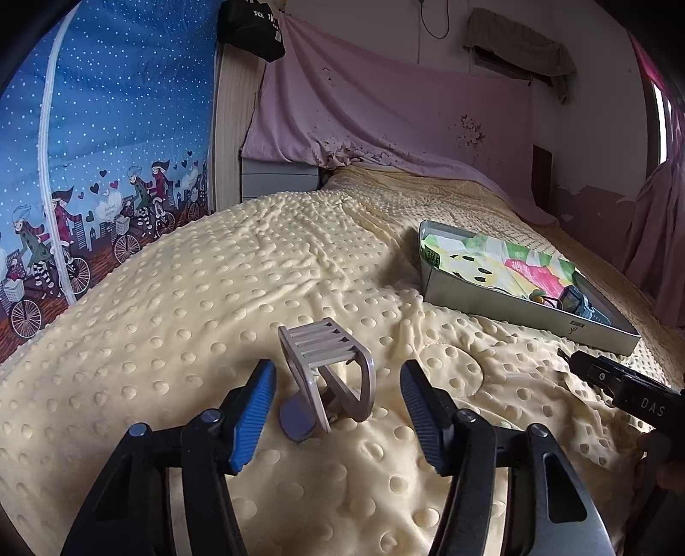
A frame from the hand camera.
1. Is the pink cloth at (386,114) further away from the camera than the tray at (491,299)?
Yes.
2. The point at (433,158) is how far from the camera?
1149 mm.
3. What's the depth to the point at (533,190)?
1276 mm.
4. Let me know the depth of the point at (182,249).
247 mm.
5. Is the point at (371,186) nearer than 400 mm to the camera or not?
No.
6. What distance is there between the pink cloth at (386,114) and the tray at (491,299)?
1467 mm.
